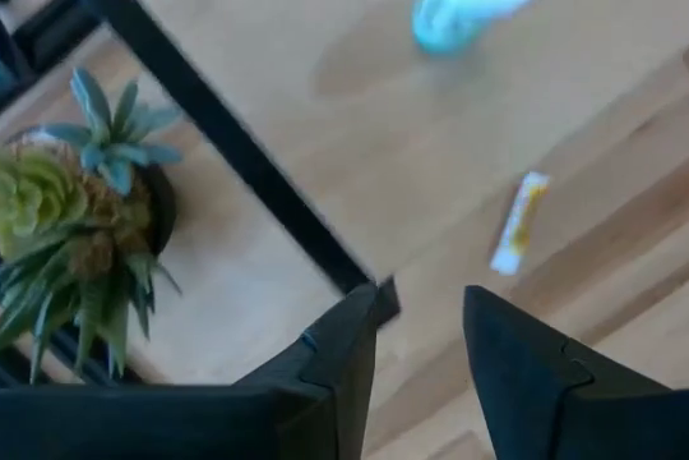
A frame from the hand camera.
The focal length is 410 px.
If this photo were cut into a left photo and a right photo, which one, right or left, would the potted plant mostly be missing from?
A) left
B) right
B
From the viewpoint of someone standing in front of the camera but facing away from the lens, on which side, left or right, does the potted plant sit relative to the orange-labelled vial?
A) left
B) right
A
With focus locked on the potted plant, does the orange-labelled vial sit in front of the focus or behind the focus?
A) behind the focus
B) in front of the focus
A
Is the orange-labelled vial closer to the image's right edge than to its left edge?
A) yes
B) no
A
With view-space z negative in front of the camera, would the potted plant or the orange-labelled vial have a z of greater magnitude? Select the potted plant or the orange-labelled vial.
A) the potted plant
B) the orange-labelled vial
B
